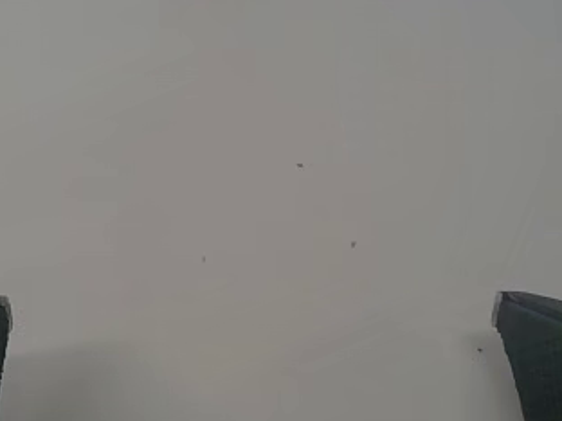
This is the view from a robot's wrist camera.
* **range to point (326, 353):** 5 inches
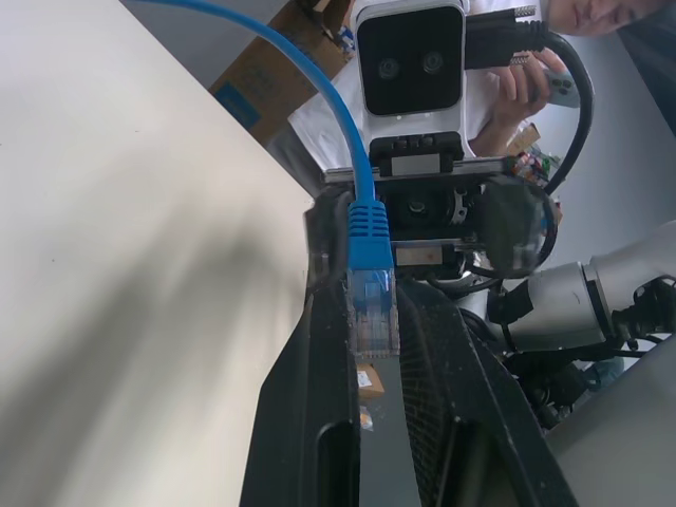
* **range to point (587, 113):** 8 inches
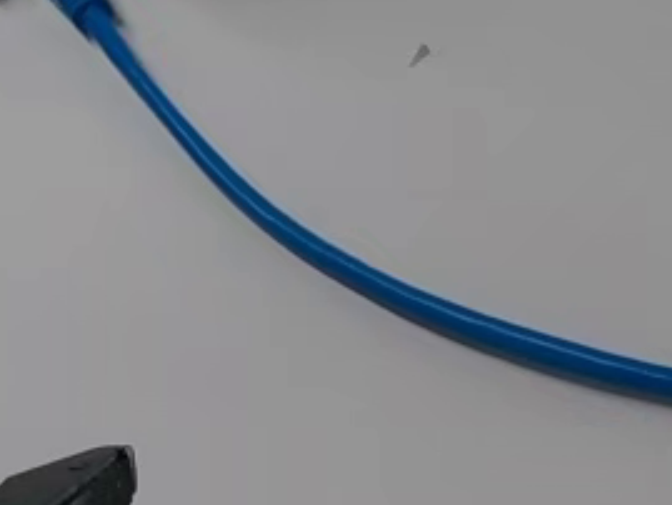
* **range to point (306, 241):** 7 inches
